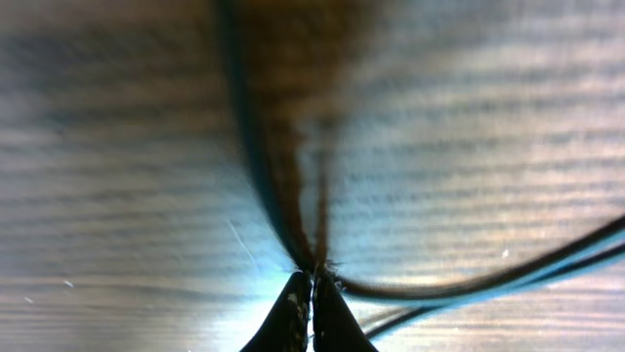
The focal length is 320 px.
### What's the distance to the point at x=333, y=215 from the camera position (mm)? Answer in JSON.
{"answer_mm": 80}

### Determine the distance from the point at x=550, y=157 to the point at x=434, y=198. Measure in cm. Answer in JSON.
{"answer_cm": 2.7}

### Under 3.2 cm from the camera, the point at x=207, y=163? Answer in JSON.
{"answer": false}

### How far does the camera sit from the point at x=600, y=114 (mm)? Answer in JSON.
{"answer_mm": 64}

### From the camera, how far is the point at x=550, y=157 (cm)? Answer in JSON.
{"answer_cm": 7.2}

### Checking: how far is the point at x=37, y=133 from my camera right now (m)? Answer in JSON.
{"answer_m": 0.062}

